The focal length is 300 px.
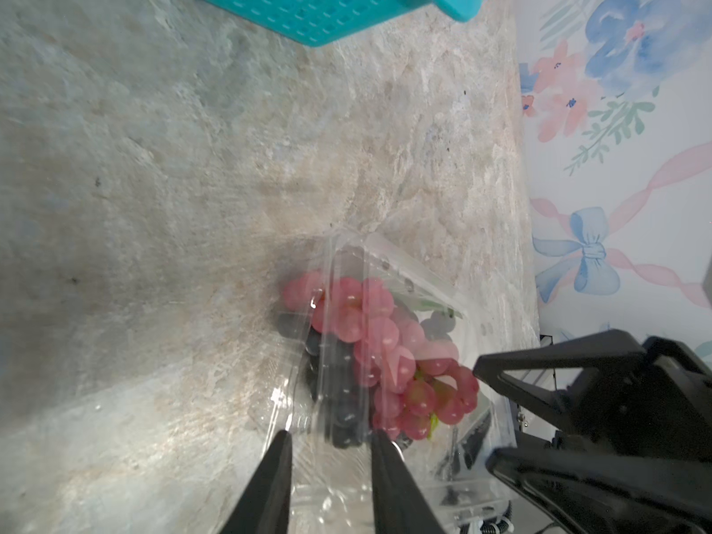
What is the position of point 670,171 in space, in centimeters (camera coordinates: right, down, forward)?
(45.4, -13.1, 47.5)

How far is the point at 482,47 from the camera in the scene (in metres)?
0.427

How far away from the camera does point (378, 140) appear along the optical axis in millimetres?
269

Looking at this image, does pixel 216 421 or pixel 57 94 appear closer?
pixel 57 94

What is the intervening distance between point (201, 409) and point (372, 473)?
11.3cm

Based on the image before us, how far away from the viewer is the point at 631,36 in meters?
0.485

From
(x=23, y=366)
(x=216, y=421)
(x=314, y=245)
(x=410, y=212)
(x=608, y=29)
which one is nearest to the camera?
(x=23, y=366)

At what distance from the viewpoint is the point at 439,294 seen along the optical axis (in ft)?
1.095

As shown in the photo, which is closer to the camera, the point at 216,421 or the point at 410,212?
the point at 216,421

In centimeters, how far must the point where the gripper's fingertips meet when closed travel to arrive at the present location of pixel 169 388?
10.4

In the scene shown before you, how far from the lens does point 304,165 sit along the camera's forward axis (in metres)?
0.212

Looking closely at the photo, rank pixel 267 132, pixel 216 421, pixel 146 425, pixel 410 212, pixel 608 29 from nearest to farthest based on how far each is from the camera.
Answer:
pixel 146 425 < pixel 216 421 < pixel 267 132 < pixel 410 212 < pixel 608 29

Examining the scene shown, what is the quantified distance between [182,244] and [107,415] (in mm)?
83

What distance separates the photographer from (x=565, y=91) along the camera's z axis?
1.782 ft

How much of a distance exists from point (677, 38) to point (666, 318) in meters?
0.374

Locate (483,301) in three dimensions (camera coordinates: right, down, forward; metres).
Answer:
(0.166, 0.043, 0.409)

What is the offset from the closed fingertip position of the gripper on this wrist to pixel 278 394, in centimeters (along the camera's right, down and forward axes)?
(-4.4, 2.6, 9.7)

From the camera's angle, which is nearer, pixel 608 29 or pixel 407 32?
pixel 407 32

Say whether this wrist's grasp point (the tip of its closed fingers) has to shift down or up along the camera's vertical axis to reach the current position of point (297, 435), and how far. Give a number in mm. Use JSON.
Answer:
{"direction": "down", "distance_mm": 56}

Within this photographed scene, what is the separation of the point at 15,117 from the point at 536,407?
28.4cm

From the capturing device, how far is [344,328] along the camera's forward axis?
163 millimetres

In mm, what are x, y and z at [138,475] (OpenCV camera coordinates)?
(-106, 95, 135)

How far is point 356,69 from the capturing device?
25.3 cm

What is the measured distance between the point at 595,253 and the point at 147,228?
2.142 ft

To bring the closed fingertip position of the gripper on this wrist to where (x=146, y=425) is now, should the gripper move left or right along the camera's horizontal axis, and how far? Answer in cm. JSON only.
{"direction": "left", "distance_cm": 9.7}

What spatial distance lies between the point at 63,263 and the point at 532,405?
248mm

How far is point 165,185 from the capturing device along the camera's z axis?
0.490ft
